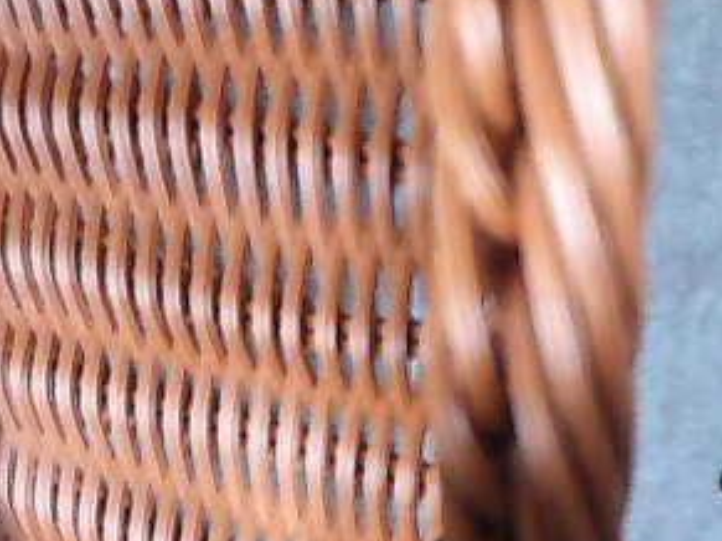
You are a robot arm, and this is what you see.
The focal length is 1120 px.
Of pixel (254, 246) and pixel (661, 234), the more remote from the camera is pixel (661, 234).
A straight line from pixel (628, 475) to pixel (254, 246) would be 10 cm long.
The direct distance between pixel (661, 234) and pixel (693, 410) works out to 4 cm.
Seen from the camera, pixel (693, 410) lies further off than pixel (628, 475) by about 17 cm.
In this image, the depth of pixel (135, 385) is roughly 19 cm.
